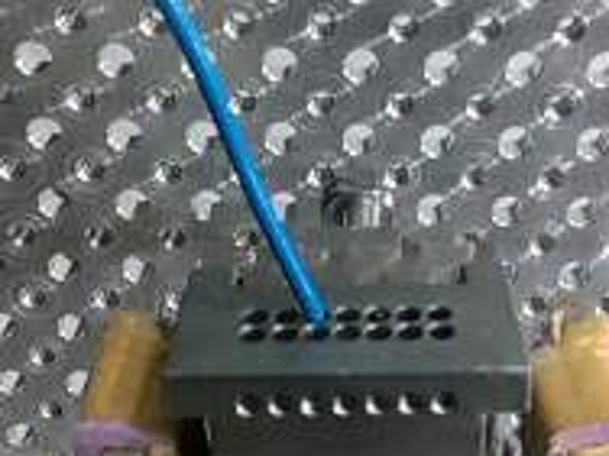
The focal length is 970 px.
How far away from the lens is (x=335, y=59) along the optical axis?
0.782 ft

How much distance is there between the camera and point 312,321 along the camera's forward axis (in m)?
0.12

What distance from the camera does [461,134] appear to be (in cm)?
24.6

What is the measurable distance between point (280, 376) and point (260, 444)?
11mm

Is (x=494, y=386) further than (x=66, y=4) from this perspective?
No

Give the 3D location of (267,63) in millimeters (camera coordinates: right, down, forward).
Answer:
(-9, -41, 240)

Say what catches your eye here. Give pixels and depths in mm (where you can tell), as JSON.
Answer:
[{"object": "thin blue cable", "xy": [192, 50]}, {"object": "dark connector block", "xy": [344, 402], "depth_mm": 119}, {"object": "metal holder", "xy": [361, 218]}]

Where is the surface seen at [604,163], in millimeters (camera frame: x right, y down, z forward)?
(77, -17, 248)

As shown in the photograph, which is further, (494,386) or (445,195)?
(445,195)

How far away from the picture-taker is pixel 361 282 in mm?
132

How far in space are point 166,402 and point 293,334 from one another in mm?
18

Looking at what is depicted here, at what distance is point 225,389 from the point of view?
12.0cm

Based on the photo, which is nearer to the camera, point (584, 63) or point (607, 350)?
point (607, 350)

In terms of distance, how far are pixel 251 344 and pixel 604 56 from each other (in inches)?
5.84

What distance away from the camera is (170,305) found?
276 mm

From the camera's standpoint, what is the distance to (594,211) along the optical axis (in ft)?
0.84

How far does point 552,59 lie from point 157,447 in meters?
0.15

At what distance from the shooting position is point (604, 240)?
0.26 meters
